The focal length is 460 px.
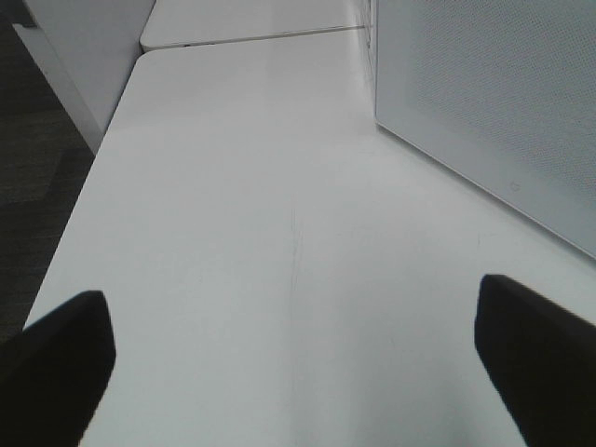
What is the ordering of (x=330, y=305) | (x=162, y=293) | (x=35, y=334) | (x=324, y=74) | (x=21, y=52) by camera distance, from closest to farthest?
(x=35, y=334) < (x=330, y=305) < (x=162, y=293) < (x=324, y=74) < (x=21, y=52)

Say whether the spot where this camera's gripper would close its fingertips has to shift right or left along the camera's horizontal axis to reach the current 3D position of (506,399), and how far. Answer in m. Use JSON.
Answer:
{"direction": "right", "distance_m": 0.049}

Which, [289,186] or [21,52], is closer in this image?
[289,186]

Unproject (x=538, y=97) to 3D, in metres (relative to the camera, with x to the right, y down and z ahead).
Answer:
(0.180, -0.079, 0.345)

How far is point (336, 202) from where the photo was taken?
48.3cm

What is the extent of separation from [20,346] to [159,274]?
1.225ft

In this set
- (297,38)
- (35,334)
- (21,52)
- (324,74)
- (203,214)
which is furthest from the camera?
(21,52)

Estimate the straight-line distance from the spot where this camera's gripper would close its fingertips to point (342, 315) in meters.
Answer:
0.288

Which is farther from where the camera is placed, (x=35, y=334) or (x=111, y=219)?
(x=111, y=219)

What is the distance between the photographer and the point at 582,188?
1.181 ft

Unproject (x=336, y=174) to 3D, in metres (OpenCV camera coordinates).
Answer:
(0.045, -0.032, 0.509)

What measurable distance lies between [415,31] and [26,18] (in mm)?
397

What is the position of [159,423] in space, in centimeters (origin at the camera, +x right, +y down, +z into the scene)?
(-10.6, 17.1, 35.9)

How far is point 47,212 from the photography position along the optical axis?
1573 mm

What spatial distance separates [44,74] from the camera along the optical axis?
537mm

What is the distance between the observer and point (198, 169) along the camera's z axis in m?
0.544

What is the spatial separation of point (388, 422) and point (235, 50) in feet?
1.843

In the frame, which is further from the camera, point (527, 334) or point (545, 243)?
point (545, 243)

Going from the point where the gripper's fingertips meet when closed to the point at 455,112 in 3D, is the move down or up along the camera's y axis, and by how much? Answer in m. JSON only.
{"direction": "up", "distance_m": 0.115}

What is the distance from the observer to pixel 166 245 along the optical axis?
1.557ft

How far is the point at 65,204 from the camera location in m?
1.587

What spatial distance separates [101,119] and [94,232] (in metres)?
0.183

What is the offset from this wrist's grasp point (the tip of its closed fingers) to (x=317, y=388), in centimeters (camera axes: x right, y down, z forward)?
(1.6, 11.3, 24.0)

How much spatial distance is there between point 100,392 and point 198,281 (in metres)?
0.330

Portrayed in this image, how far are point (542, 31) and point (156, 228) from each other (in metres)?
0.388

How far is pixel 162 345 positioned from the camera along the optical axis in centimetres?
40.1

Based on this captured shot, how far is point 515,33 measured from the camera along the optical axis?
33.0 cm
